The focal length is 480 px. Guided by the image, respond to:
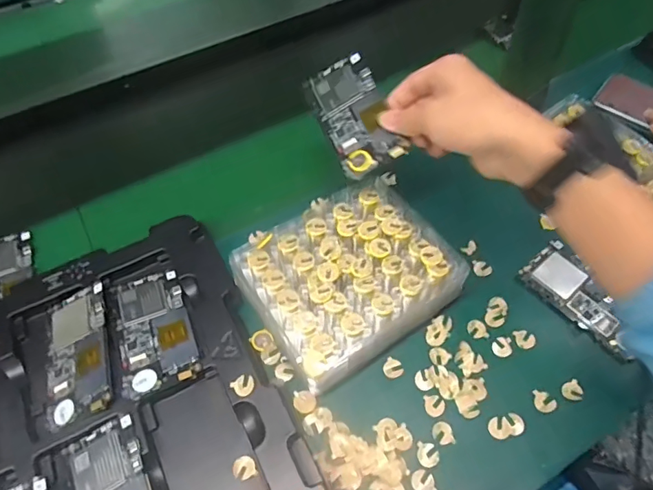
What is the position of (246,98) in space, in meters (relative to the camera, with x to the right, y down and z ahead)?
(-0.130, -0.240, 0.787)

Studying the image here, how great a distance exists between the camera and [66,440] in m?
0.402

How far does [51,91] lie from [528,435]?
0.981 m

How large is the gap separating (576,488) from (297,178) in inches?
19.09

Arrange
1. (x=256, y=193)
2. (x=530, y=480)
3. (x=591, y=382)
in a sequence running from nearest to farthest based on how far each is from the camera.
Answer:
(x=530, y=480) < (x=591, y=382) < (x=256, y=193)

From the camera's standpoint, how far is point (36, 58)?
2.929 ft

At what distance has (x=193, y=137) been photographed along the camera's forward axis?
782 millimetres

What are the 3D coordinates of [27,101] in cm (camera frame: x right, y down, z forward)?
(-56.0, -27.0, 92.1)

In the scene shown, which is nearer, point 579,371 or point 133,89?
point 579,371

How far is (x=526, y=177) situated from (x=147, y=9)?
87.2 centimetres

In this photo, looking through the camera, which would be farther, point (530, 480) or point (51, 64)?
point (51, 64)

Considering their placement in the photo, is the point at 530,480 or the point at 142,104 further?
the point at 142,104

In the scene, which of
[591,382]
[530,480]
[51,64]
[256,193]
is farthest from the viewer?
[51,64]

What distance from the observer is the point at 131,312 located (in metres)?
0.456

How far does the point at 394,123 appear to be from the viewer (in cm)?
43.4

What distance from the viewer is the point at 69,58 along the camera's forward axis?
91.1cm

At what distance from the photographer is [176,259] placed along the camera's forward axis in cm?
49.7

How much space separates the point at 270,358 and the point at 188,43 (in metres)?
0.806

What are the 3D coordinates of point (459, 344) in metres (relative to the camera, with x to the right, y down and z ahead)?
(0.124, 0.093, 0.439)

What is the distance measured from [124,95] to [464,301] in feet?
1.914

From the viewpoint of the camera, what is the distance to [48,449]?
398 millimetres

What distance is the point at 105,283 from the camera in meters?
0.474

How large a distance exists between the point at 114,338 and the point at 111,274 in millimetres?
75
